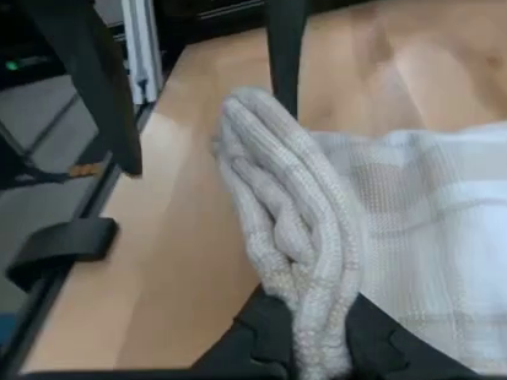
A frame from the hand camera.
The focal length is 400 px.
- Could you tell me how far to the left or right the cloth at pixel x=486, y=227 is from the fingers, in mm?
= 65 to the right
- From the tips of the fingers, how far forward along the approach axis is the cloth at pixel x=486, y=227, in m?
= 0.034
